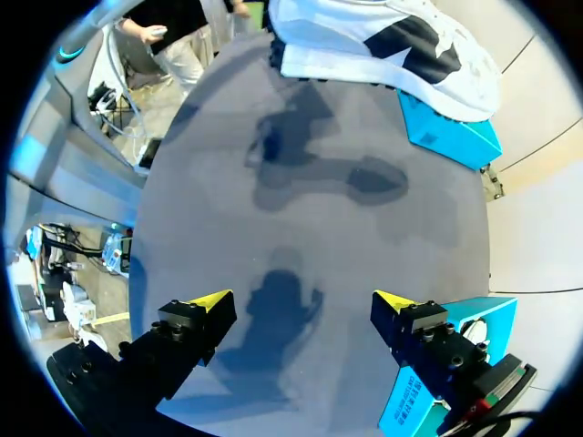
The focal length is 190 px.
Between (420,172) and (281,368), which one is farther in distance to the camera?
(420,172)

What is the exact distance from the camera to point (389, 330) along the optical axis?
0.085 metres

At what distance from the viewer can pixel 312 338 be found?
31.2cm

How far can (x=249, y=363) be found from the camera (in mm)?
290

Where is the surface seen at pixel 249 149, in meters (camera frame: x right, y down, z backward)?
(-0.116, -0.158, -0.374)

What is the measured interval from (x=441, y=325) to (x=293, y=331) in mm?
303

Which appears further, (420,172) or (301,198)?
(420,172)

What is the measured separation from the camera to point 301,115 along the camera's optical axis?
1.323 ft

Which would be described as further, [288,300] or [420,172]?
[420,172]

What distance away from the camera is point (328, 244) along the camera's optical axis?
349 mm

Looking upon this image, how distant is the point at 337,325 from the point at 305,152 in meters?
0.350

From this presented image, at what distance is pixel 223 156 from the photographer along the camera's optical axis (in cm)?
36.7

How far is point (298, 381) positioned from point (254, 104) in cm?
63.5

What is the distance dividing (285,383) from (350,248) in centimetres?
30.8

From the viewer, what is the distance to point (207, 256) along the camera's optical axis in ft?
1.068

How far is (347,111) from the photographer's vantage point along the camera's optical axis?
41.8 centimetres

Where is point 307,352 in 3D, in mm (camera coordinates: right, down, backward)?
(7, 244, -304)
